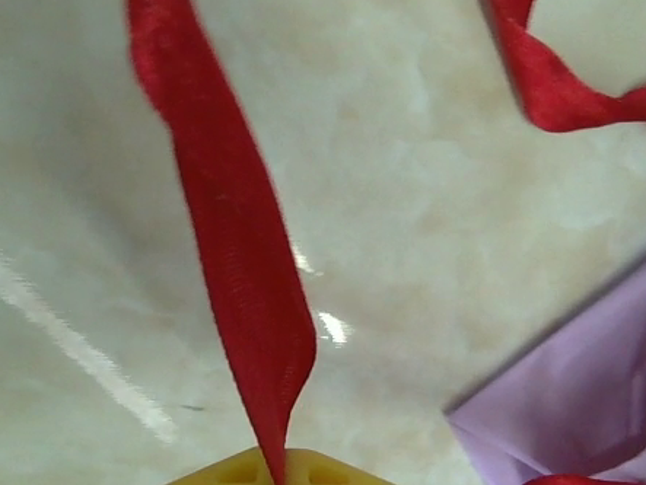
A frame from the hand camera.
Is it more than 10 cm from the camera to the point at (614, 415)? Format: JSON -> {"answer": true}
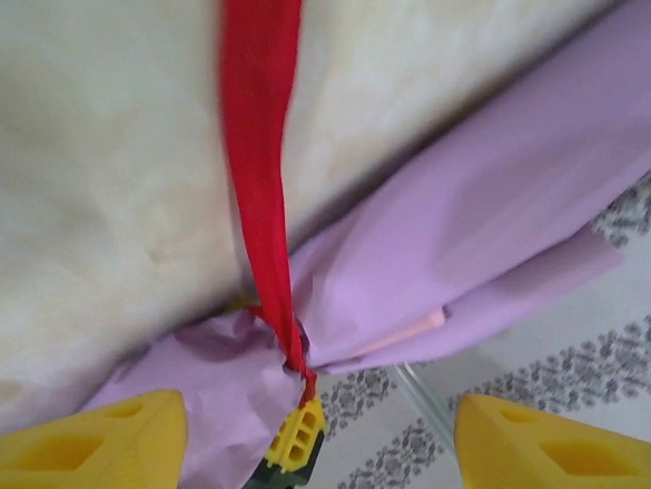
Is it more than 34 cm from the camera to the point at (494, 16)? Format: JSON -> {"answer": false}
